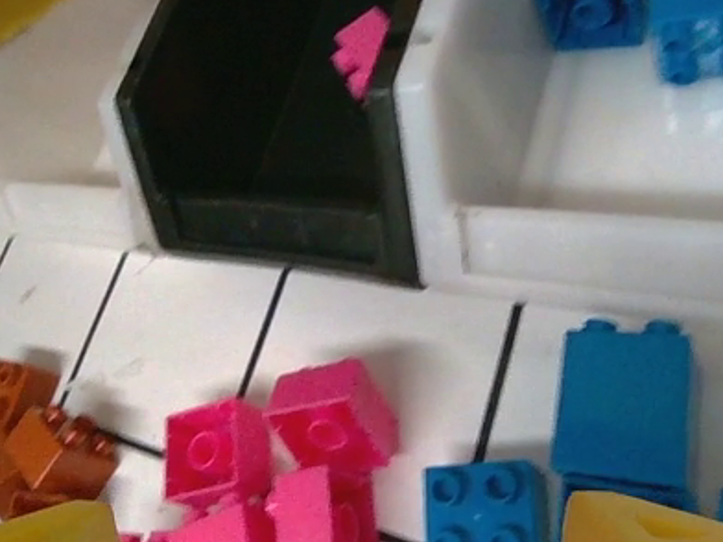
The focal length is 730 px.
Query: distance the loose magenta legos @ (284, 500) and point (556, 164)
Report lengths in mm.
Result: Roughly 146 mm in a straight line.
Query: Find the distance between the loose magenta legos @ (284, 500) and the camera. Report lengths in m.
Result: Roughly 0.221 m.
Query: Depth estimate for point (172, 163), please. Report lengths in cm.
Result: Close to 28.2 cm.
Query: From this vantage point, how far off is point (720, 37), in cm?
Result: 22.6 cm from the camera.
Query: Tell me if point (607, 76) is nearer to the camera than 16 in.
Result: yep
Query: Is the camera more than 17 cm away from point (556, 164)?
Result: yep
